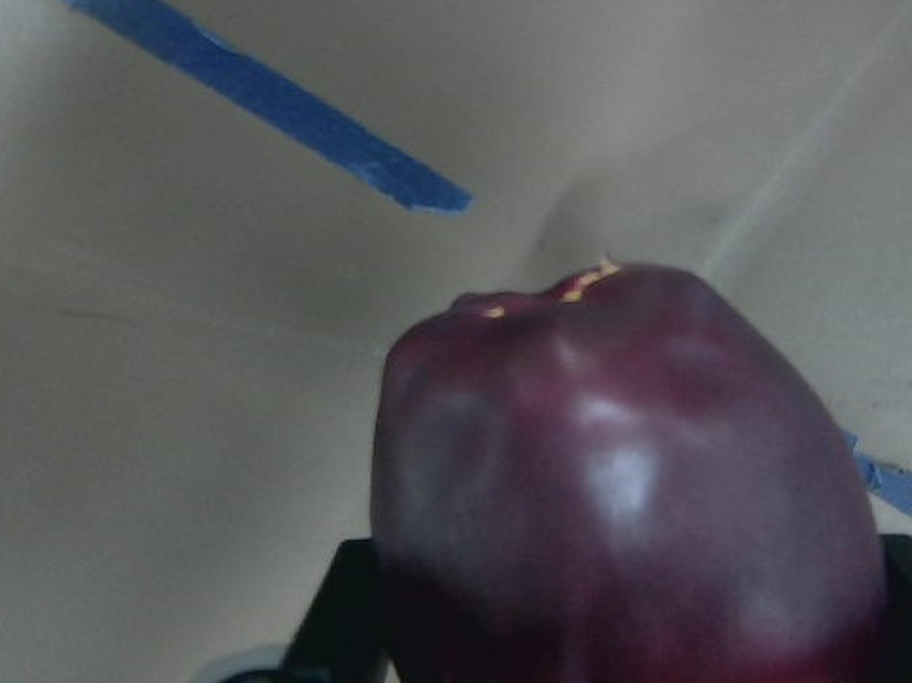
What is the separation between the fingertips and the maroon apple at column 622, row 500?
That's about 0.025 m.
